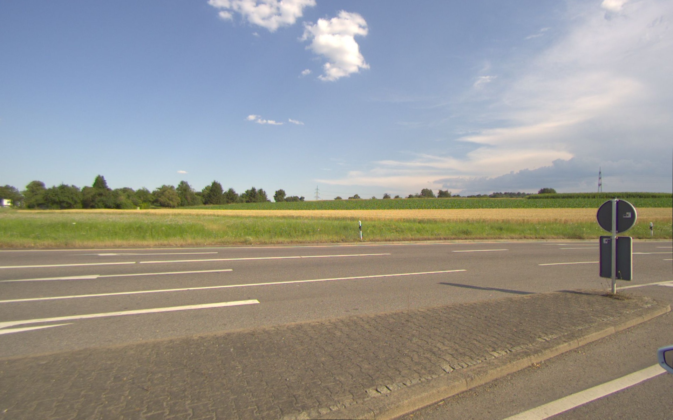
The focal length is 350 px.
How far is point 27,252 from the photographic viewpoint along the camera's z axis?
37.2 ft

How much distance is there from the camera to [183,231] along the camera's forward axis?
17.1 m

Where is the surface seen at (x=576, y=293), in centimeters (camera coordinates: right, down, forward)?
(427, 141, 622)

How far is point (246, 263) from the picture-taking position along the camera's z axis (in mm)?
9706

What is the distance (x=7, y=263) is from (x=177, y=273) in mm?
4945

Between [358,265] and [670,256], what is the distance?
1197 cm

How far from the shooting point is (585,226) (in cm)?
2433

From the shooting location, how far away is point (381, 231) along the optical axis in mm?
18351

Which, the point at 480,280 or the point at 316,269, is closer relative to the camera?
the point at 480,280

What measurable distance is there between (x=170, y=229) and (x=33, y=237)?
16.7ft

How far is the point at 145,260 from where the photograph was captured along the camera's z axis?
399 inches

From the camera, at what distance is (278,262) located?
10033 mm

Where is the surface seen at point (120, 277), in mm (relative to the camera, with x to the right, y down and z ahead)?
(-4859, 1379, 7680)

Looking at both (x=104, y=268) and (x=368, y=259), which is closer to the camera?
(x=104, y=268)

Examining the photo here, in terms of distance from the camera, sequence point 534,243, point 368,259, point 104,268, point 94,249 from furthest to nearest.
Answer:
point 534,243 > point 94,249 > point 368,259 > point 104,268

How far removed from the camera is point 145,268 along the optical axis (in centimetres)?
869

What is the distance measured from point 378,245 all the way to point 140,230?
38.0 ft

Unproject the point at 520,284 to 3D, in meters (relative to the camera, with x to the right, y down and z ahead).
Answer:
(3.96, 1.51, 7.53)

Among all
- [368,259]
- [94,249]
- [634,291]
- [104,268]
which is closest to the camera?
[634,291]

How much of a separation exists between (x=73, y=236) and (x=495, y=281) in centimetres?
1575

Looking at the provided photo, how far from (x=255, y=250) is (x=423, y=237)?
30.8ft

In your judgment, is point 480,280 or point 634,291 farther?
point 480,280

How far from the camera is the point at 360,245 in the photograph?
15.0 meters
